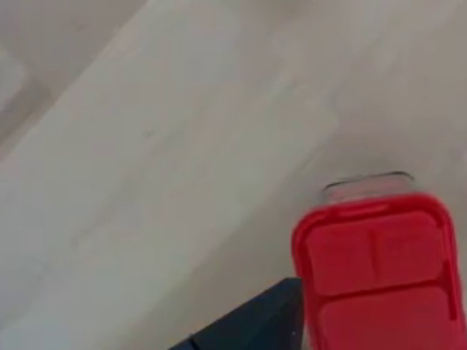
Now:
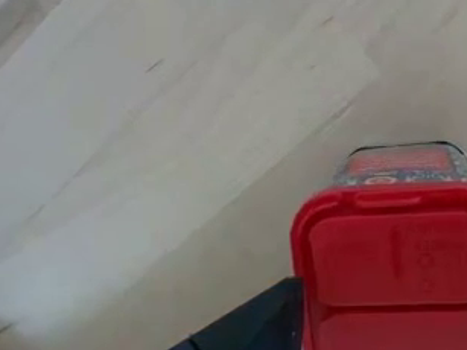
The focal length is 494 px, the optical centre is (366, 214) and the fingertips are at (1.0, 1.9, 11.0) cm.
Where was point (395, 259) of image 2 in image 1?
[373, 253]
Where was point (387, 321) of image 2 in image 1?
[370, 303]
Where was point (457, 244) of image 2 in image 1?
[417, 236]
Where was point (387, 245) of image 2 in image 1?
[366, 243]
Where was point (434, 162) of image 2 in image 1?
[393, 184]
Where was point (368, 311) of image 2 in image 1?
[356, 296]
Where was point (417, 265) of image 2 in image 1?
[390, 255]
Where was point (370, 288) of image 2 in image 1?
[355, 279]
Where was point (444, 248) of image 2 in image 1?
[409, 241]
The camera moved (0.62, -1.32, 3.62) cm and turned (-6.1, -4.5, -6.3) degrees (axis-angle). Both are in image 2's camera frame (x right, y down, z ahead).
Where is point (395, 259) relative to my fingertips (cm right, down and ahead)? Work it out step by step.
Match in image 1: (373, 253)
Lens distortion: small
Corrected for the turn = (373, 253) rotated by (6.1, 4.5, 6.3) degrees = (410, 203)
Disparity in y = 203 - 259 = -56 px
Pixels from centre = 203 - 214 = -11 px
Depth = (focal length * move down - pixels from centre * move ahead) / disparity = (494 * (-1.32) - (-11) * 3.62) / (-56) = (-652.08 - (-39.82)) / (-56) = -612.26 / (-56) = 10.9 cm
Right of the camera = (x - centre x) * depth / focal length = (395 - 366) * 10.9 / 494 = 0.6 cm
Down from the camera = (y - centre y) * depth / focal length = (259 - 214) * 10.9 / 494 = 1.0 cm
Offset = (right, down, depth) - fingertips = (0.6, 1.0, 10.9) - (1.0, 1.9, 11.0) = (-0.4, -0.9, -0.1) cm
Is that point where the fingertips would close? yes
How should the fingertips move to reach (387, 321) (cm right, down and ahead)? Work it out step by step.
Match in image 1: (370, 303)
Lens distortion: small
Corrected for the turn = (370, 303) rotated by (6.1, 4.5, 6.3) degrees = (402, 252)
Disparity in y = 252 - 321 = -69 px
Pixels from centre = 252 - 214 = 38 px
Depth = (focal length * move down - pixels from centre * move ahead) / disparity = (494 * (-1.32) - 38 * 3.62) / (-69) = (-652.08 - 137.56) / (-69) = -789.64 / (-69) = 11.4 cm
Right of the camera = (x - centre x) * depth / focal length = (387 - 366) * 11.4 / 494 = 0.5 cm
Down from the camera = (y - centre y) * depth / focal length = (321 - 214) * 11.4 / 494 = 2.5 cm
Offset = (right, down, depth) - fingertips = (0.5, 2.5, 11.4) - (1.0, 1.9, 11.0) = (-0.5, 0.6, 0.4) cm
Is that point where the fingertips would close? yes
